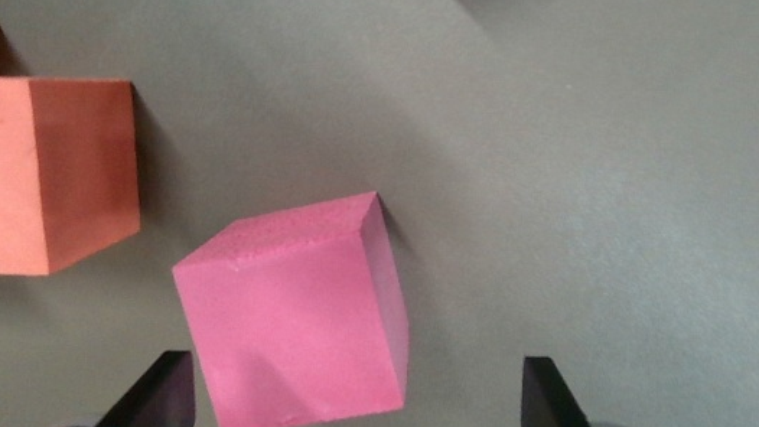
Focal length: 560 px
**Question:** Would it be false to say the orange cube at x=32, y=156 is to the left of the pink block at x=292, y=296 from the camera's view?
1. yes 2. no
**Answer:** 2.

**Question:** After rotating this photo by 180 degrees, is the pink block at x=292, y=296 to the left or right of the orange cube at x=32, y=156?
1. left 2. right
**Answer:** 1.

